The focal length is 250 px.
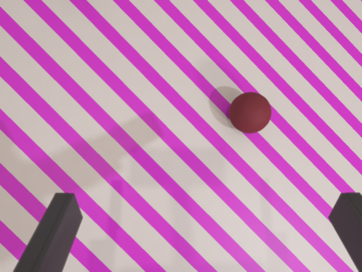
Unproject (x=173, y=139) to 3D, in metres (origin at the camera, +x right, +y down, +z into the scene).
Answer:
(-0.006, 0.003, 0.212)

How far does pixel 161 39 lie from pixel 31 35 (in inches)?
4.16

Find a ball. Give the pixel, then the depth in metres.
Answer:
(250, 112), 0.191 metres

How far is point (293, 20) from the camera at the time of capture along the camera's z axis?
0.24m

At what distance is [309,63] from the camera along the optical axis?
24.1cm

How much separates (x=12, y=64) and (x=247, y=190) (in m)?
0.22

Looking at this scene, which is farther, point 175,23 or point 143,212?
point 175,23

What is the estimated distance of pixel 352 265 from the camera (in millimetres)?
224

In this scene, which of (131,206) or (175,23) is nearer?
(131,206)

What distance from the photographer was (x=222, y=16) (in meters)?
0.23

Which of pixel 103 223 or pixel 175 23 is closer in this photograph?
pixel 103 223

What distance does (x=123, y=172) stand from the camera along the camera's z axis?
0.20 meters

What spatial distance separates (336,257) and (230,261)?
0.10 meters

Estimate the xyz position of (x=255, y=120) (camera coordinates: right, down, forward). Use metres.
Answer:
(0.057, -0.012, 0.192)

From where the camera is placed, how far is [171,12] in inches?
8.84

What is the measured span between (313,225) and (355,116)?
11.3cm

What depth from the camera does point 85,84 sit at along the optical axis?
206 mm

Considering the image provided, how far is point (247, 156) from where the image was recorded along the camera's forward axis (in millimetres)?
221
